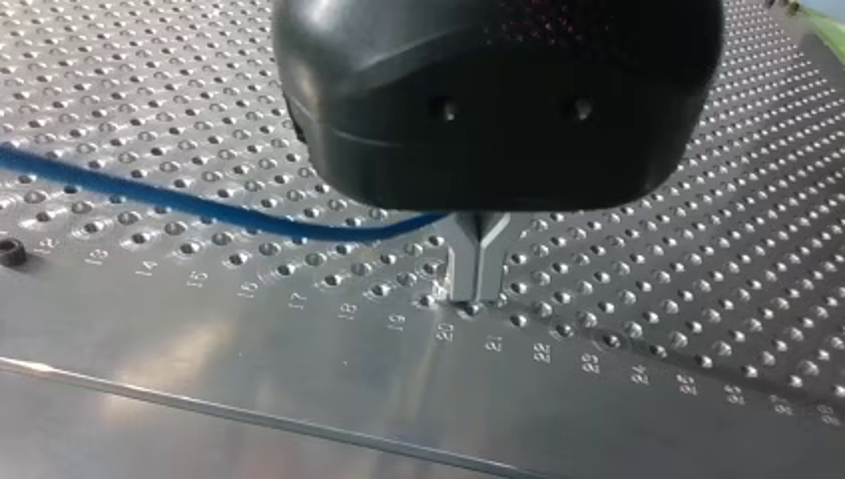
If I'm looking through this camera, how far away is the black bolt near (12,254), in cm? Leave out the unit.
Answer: 23
